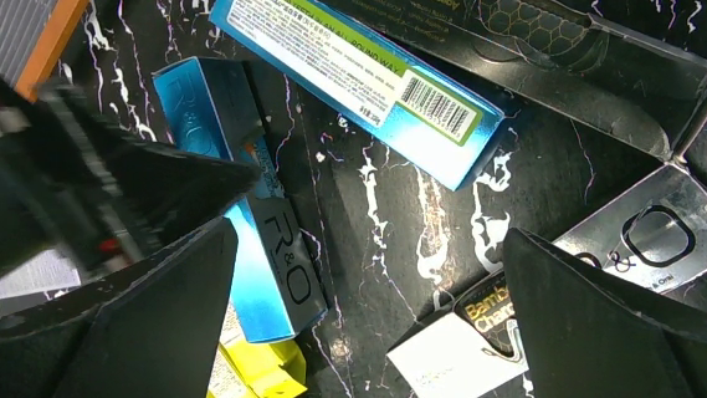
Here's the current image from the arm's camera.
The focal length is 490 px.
Does the black carton near (634, 87) have to be pushed rightward to align with the gripper, assuming the gripper remains in place?
A. Yes
B. No
Answer:
B. No
Which side of the image would the blue carton near (209, 106) move toward on its way to the black carton near (634, 87), the left or the right?
A. left
B. right
Answer:
B. right
Imagine the robot picked up the blue carton near (209, 106) and placed it at the black carton near (634, 87). Would it have moved the object closer to the camera or farther from the camera?
A. farther
B. closer
Answer:
B. closer
